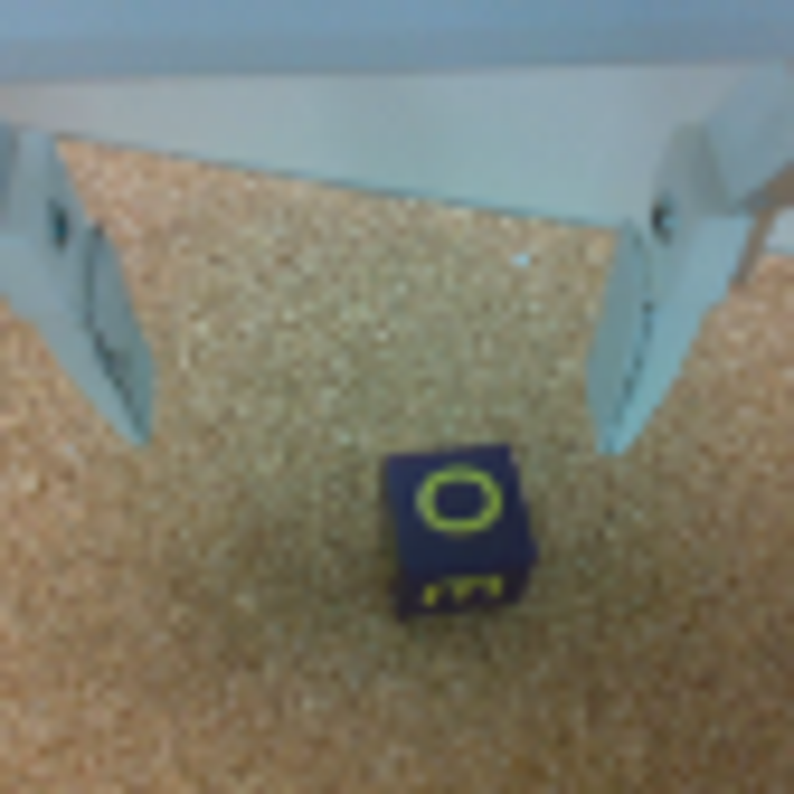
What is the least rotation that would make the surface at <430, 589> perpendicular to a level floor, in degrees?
3 deg.

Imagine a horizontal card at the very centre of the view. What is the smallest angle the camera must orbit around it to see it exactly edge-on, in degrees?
58 deg.

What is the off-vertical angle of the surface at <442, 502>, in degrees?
88 deg.

